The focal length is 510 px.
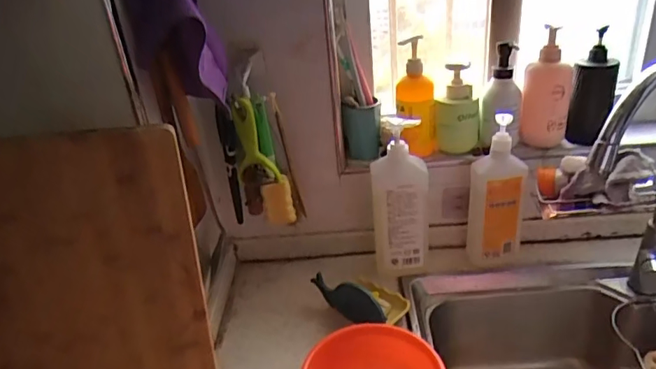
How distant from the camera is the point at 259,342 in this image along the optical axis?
804 millimetres

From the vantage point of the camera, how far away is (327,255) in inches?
38.61

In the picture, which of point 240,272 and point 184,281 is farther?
point 240,272

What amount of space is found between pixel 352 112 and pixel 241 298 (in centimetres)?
38.4

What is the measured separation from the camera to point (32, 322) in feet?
1.901

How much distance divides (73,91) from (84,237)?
17.3cm

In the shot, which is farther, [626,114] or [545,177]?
[545,177]

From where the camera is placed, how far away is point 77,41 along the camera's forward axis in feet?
1.884

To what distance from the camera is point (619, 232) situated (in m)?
0.961

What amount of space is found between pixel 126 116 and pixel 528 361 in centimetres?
80.7

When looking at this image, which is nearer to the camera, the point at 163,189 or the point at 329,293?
the point at 163,189

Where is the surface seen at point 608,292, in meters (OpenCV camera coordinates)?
(0.485, 0.187, 0.875)

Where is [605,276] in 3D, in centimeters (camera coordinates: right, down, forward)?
(48.4, 16.0, 88.4)

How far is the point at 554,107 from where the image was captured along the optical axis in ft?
2.879

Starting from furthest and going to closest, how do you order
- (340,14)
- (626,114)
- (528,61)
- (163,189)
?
(528,61) → (340,14) → (626,114) → (163,189)

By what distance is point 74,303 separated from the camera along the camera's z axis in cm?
57.9

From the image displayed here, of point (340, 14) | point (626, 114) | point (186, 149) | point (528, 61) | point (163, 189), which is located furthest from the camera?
point (528, 61)

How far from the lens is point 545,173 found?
32.61 inches

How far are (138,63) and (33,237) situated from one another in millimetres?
236

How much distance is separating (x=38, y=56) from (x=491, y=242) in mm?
733

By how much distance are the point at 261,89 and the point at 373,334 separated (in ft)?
1.404

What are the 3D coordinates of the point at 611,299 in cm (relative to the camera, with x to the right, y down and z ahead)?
(48.9, 19.9, 87.4)

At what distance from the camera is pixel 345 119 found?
0.884 metres
